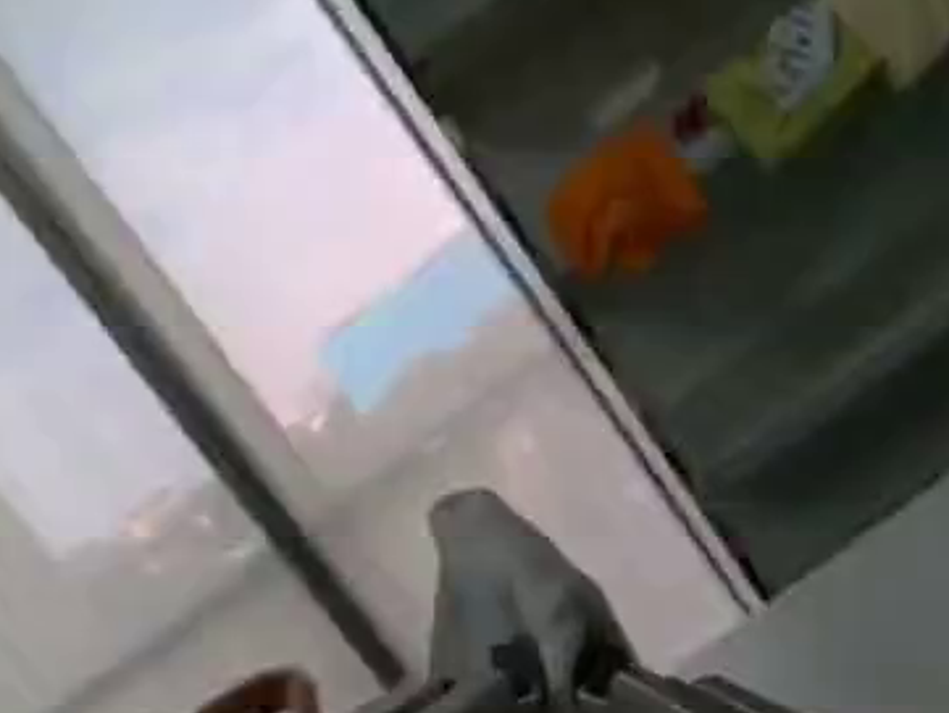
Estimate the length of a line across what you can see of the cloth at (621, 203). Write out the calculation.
Real size ~ 15.2 cm
Opposite edges: (586, 159), (659, 252)
Apparent size = sqrt((659 - 586)**2 + (252 - 159)**2) = 118 px
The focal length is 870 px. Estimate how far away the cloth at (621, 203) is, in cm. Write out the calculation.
Distance = focal length * real size / apparent size = 870 * 15.2 / 118 = 112.1 cm
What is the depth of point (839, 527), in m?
1.548
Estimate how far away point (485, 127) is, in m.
1.484
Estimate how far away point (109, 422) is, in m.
1.778
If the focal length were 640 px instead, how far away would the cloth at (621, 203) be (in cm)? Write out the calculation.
Distance = focal length * real size / apparent size = 640 * 15.2 / 118 = 82.4 cm
